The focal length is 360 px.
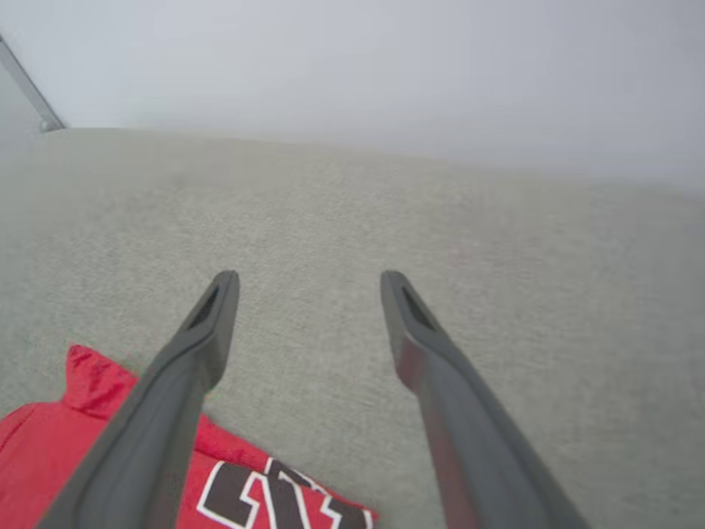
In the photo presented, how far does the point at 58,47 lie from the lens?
24.88 inches

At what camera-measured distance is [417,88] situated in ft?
1.648

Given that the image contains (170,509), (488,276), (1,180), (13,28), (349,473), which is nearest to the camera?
(170,509)

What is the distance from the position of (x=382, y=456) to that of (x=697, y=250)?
0.939ft

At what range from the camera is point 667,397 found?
0.219m

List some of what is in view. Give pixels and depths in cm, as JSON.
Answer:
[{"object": "garment", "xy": [51, 456], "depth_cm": 18.1}]

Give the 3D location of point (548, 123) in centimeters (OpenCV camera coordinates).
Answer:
(25.0, -18.2, 49.0)

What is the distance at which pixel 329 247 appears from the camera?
0.298 meters

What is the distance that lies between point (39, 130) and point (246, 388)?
998mm

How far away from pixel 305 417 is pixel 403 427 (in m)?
0.057

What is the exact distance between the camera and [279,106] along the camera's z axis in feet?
1.912

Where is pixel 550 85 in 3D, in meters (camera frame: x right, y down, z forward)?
(0.237, -0.216, 0.457)

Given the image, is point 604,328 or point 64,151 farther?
point 64,151

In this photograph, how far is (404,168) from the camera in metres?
0.384

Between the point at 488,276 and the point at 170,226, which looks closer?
the point at 488,276

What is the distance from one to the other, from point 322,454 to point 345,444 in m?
0.014

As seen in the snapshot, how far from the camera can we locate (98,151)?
444mm

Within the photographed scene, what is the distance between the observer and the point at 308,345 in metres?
0.241
